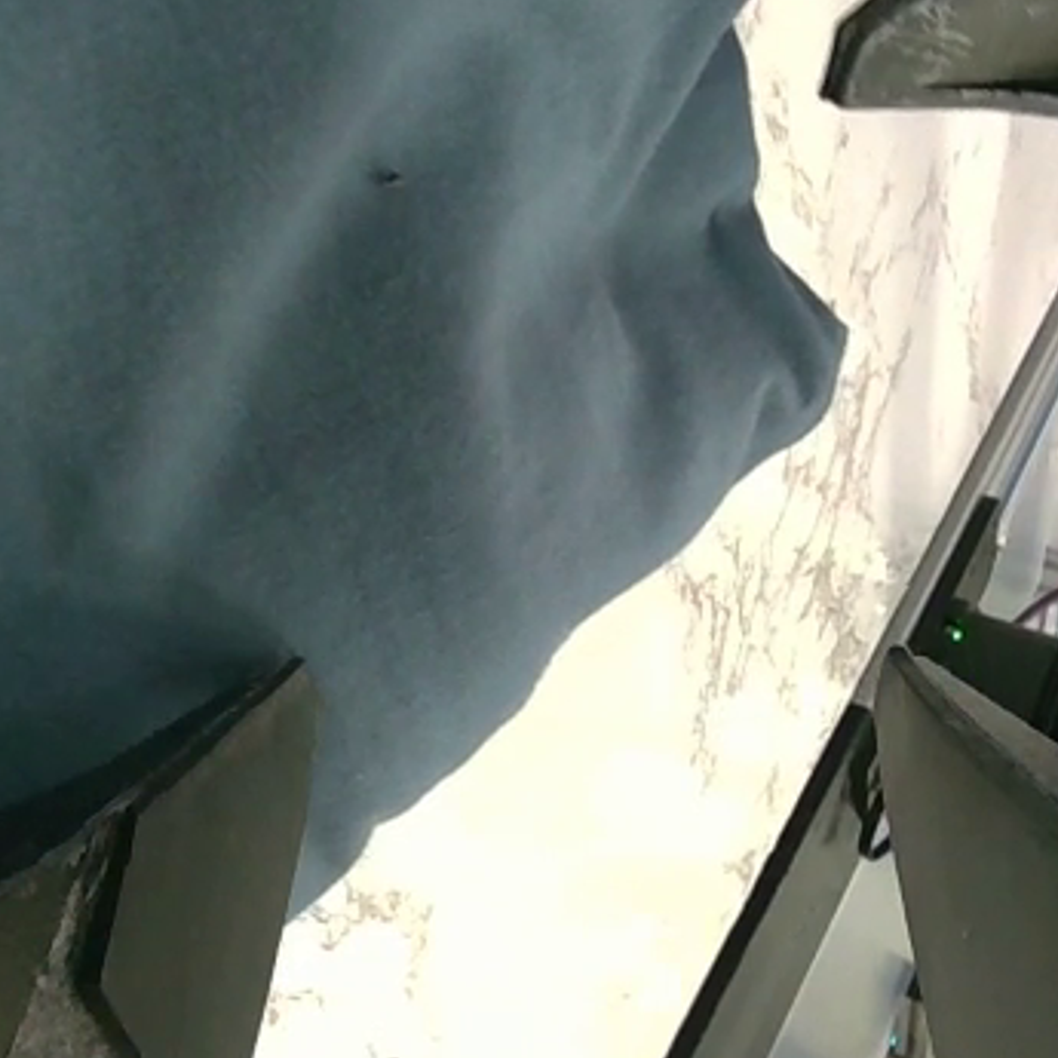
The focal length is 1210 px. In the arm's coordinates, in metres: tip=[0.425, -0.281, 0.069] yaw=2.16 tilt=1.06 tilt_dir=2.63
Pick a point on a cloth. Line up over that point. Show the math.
Cloth: at (185, 246)
Spot straight below the gripper: (462, 632)
Error right in the picture ≈ -0.034 m
Error up in the picture ≈ 0.059 m
Picture right, in the arm's axes = (cos(yaw), sin(yaw)) = (cos(2.16), sin(2.16)) = (-0.556, 0.831)
Picture up, in the arm's axes = (-sin(yaw), cos(yaw)) = (-0.831, -0.556)
Move = error right × picture right + error up × picture up = -0.034 × (-0.556, 0.831) + 0.059 × (-0.831, -0.556) = (-0.030, -0.061) m
Target = tip + move = (0.425, -0.281) + (-0.030, -0.061) = (0.395, -0.342) m
Length of the move = √((-0.030)² + (-0.061)²) = 0.068 m
Lined up to begin with (within 0.02 m)? 0.068 ≥ 0.02, so no
